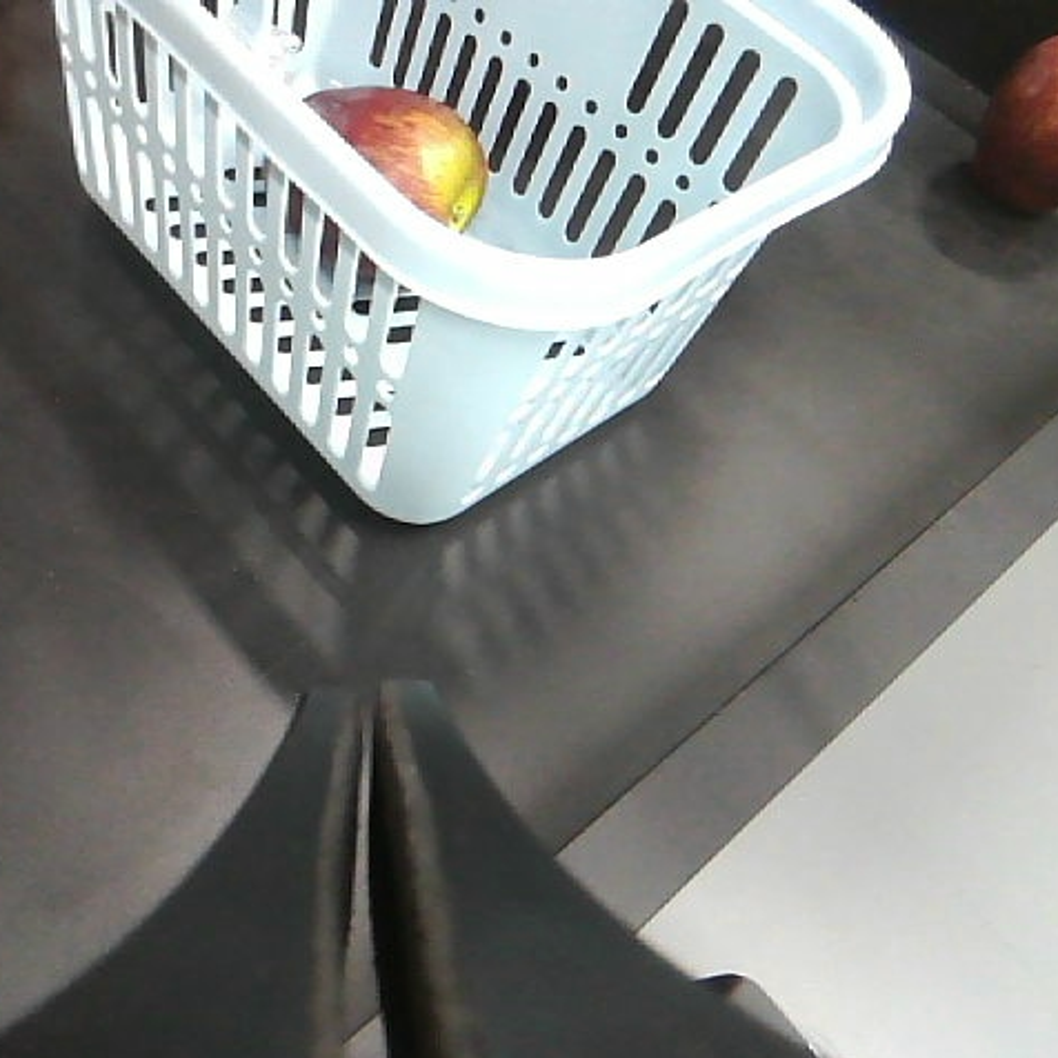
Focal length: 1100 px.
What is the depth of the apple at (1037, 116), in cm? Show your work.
True size ≈ 8.1 cm
Endpoints: (1037, 43), (1037, 212)
Apparent size = 212 - 43 = 169 px
Depth = focal length · true size / apparent size = 1100 · 8.1 / 169 = 52.7 cm
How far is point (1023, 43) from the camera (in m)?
0.614
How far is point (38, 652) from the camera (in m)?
0.341
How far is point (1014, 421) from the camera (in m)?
0.480
